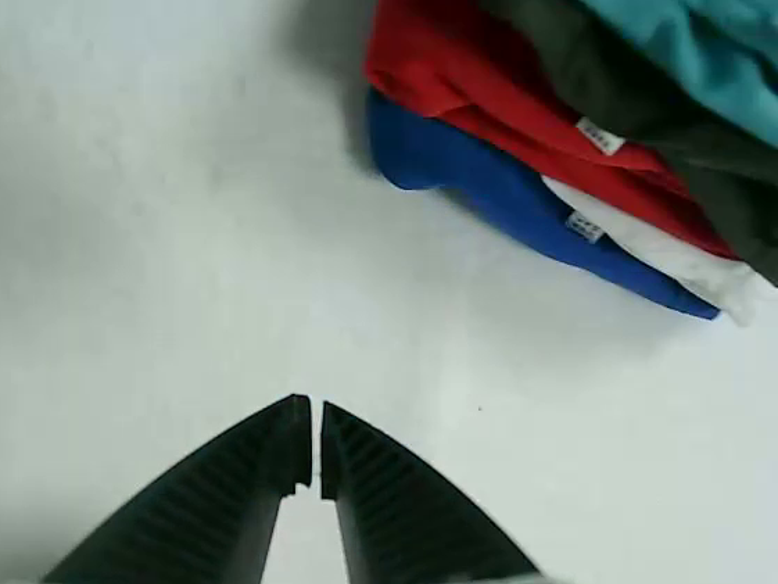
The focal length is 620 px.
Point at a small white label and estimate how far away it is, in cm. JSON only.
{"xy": [606, 140], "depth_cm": 18.3}
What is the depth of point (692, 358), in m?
0.257
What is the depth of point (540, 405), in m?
0.252
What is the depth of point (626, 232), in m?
0.214
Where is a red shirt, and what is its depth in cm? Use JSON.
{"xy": [447, 60], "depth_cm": 18.7}
